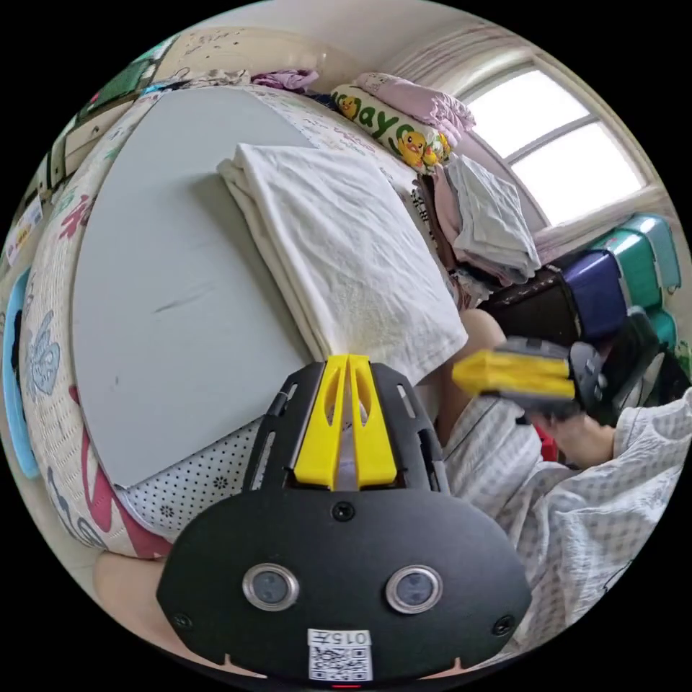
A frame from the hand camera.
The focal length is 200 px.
Input: Find the difference in distance from the camera, the spot at pixel (471, 246) versus the spot at pixel (246, 360). In cm, please.
Output: Approximately 31.7 cm
Input: please estimate depth for the spot at pixel (497, 224)
In cm, please.
Output: Approximately 42.4 cm
Input: Is the spot at pixel (436, 229) further back in the scene than the spot at pixel (468, 213)?
Output: Yes
Input: Compute the depth of the spot at pixel (502, 316) in camera coordinates. In cm, please.
Output: Approximately 92.4 cm
Input: Can you estimate how far the spot at pixel (502, 316) is from the spot at pixel (471, 246)? In cm, please.
Output: Approximately 69.4 cm
Input: Compute the depth of the spot at pixel (497, 430) in camera coordinates. In cm, please.
Output: Approximately 28.4 cm
Input: Say how far the spot at pixel (497, 224) is from the spot at pixel (436, 229). In cm, please.
Output: Approximately 19.5 cm
